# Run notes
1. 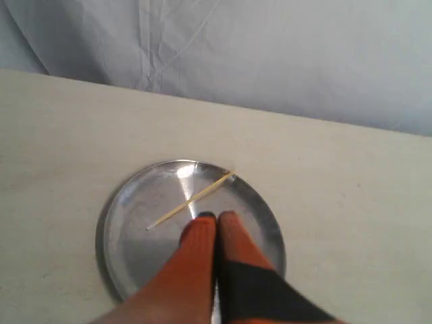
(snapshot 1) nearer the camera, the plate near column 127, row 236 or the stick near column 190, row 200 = The plate
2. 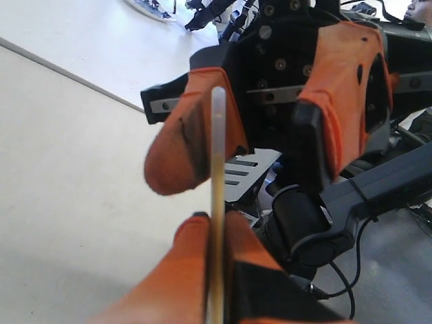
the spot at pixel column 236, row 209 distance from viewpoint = 64.6 inches
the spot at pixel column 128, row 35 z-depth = 44.3 inches
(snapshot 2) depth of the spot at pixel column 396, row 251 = 101.1 inches
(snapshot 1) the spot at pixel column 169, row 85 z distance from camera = 31.2 inches
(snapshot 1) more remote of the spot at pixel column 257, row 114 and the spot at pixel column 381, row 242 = The spot at pixel column 257, row 114
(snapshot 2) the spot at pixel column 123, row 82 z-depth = 32.6 inches
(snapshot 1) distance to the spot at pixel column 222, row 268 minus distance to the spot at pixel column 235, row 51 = -24.8 inches
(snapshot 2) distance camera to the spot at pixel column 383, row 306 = 74.3 inches
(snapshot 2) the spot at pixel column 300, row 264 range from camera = 16.5 inches
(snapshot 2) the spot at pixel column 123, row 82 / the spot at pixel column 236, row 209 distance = 39.2 inches
